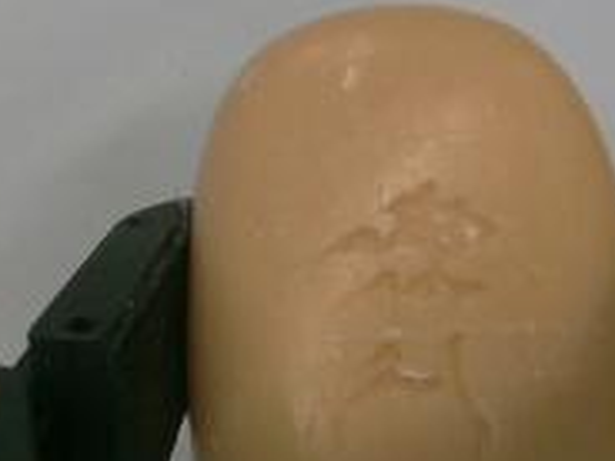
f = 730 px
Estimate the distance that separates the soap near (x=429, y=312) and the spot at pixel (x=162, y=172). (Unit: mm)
Measured in 3D, the distance from the soap near (x=429, y=312) to the spot at pixel (x=162, y=172) is 109 millimetres.
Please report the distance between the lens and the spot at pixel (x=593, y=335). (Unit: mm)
Relative to the camera, the spot at pixel (x=593, y=335) sits at a depth of 76 millimetres.
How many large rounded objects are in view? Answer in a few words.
Just one large object.
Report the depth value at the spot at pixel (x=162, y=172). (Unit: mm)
From where the picture was taken, the spot at pixel (x=162, y=172) is about 172 millimetres away.
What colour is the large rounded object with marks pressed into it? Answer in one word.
Tan
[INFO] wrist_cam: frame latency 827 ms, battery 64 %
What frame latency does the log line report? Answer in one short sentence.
The frame latency is 827 ms.
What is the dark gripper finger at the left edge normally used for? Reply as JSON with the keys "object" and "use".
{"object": "gripper finger", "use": "gripping and holding things"}
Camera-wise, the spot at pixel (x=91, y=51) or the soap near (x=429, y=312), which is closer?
The spot at pixel (x=91, y=51) and the soap near (x=429, y=312) differ in depth, and the closer of them is the soap near (x=429, y=312).
